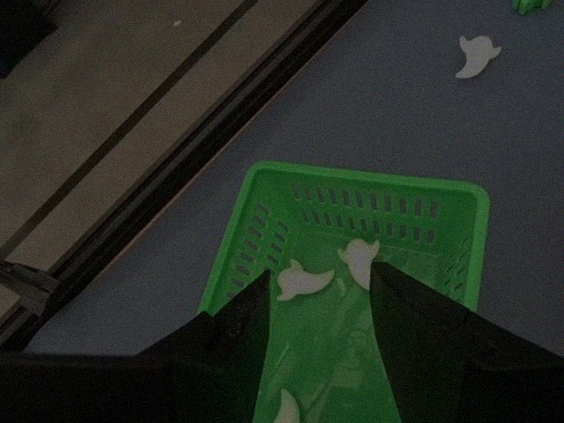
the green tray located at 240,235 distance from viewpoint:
19.3 centimetres.
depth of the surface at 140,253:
27.5 centimetres.
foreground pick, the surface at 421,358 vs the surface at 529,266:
The surface at 421,358.
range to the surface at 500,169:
21.6 centimetres.
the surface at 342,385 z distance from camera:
19.5 centimetres.
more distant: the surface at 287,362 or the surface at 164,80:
The surface at 164,80.
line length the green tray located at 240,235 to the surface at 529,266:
14.8 centimetres.
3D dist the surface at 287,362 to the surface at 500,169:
16.2 centimetres.
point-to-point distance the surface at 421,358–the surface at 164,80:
184.6 centimetres.
